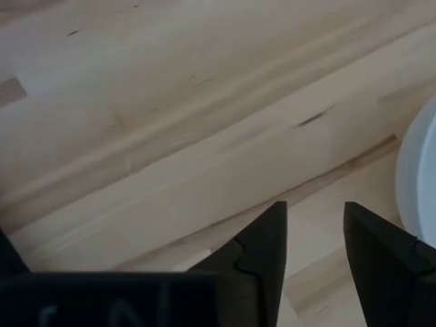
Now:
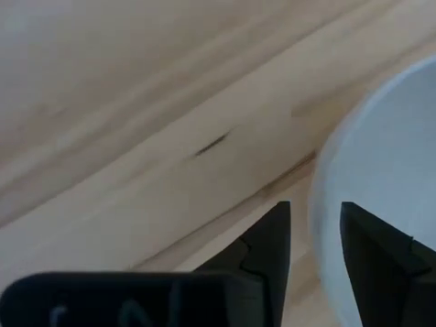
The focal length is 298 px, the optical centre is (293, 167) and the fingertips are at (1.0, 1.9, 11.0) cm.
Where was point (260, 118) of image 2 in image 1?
[352, 103]
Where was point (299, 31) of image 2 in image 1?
[393, 34]
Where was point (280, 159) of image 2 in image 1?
[366, 138]
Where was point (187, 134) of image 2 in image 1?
[292, 109]
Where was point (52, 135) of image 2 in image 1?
[195, 99]
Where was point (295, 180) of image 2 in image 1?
[381, 155]
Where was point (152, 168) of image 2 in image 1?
[262, 133]
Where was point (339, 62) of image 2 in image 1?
[424, 62]
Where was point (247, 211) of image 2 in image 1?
[333, 179]
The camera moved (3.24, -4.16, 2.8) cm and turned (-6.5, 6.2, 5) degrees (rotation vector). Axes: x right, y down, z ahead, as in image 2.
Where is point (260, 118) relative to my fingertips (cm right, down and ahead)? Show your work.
Same point in image 1: (352, 103)
Lens distortion: small
Without the rotation = (352, 103) rotated by (6.5, -6.2, -5) degrees = (313, 64)
Disparity in y = 64 − 118 = -54 px
Pixels from centre = 64 − 167 = -103 px
Depth = (focal length × move down − pixels from centre × move ahead) / disparity = (298 × (-4.16) − (-103) × 2.8) / (-54) = (-1239.68 − (-288.4)) / (-54) = -951.28 / (-54) = 17.6 cm
Right of the camera = (x − centre x) × depth / focal length = (260 − 293) × 17.6 / 298 = -1.9 cm
Down from the camera = (y − centre y) × depth / focal length = (118 − 167) × 17.6 / 298 = -2.9 cm
Offset = (right, down, depth) − fingertips = (-1.9, -2.9, 17.6) − (1.0, 1.9, 11.0) = (-2.9, -4.8, 6.6) cm
Between the fingers? no
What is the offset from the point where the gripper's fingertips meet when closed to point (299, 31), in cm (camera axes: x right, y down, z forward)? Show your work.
Same point in image 1: (393, 34)
Lens distortion: small
Without the rotation = (393, 34) rotated by (6.5, -6.2, -5) degrees = (349, -12)
Disparity in x = 349 − 299 = 50 px
Pixels from centre = 349 − 293 = 56 px
Depth = (focal length × move right − pixels from centre × move ahead) / disparity = (298 × 3.24 − 56 × 2.8) / 50 = (965.52 − 156.8) / 50 = 808.72 / 50 = 16.2 cm
Right of the camera = (x − centre x) × depth / focal length = (299 − 293) × 16.2 / 298 = 0.3 cm
Down from the camera = (y − centre y) × depth / focal length = (31 − 167) × 16.2 / 298 = -7.4 cm
Offset = (right, down, depth) − fingertips = (0.3, -7.4, 16.2) − (1.0, 1.9, 11.0) = (-0.7, -9.3, 5.2) cm
Between the fingers? no
